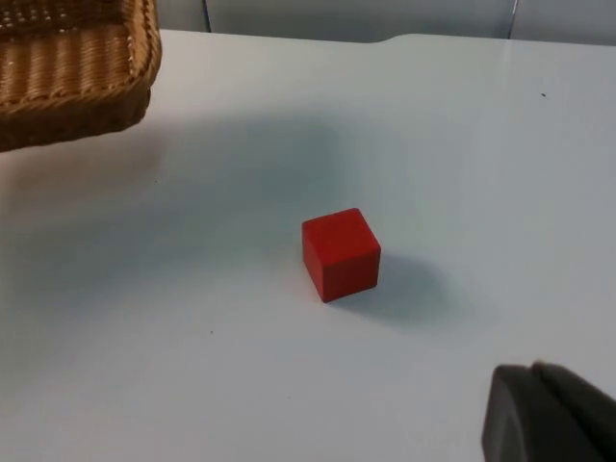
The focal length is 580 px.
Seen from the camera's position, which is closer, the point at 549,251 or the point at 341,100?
the point at 549,251

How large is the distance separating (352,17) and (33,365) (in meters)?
0.583

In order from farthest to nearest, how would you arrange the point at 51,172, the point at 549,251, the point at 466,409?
the point at 51,172, the point at 549,251, the point at 466,409

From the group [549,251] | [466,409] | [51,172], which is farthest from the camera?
[51,172]

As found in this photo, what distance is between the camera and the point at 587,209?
1.769ft

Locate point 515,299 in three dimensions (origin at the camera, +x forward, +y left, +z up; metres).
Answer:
(0.476, -0.168, -0.042)

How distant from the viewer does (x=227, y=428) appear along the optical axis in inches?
16.17

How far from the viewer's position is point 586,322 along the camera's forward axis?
1.509 ft

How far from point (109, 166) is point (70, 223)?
82 mm

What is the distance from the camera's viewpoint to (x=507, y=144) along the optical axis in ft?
1.975

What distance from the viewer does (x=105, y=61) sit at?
0.531 meters

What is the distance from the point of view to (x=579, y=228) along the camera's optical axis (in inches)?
20.65

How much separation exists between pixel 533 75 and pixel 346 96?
218mm

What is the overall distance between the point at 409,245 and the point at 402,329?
0.289ft

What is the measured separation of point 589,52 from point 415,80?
0.219 m

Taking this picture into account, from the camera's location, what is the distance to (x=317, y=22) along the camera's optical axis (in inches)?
31.49

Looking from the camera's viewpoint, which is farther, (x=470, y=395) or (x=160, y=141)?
(x=160, y=141)

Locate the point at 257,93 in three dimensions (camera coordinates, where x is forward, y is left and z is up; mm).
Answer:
(675, 57, 177)

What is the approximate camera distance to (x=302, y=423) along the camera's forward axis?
1.351 ft

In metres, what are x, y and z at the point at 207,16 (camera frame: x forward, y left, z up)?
(0.830, 0.140, 0.325)

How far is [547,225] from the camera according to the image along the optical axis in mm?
528

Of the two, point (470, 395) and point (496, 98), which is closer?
point (470, 395)

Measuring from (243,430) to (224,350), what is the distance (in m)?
0.067
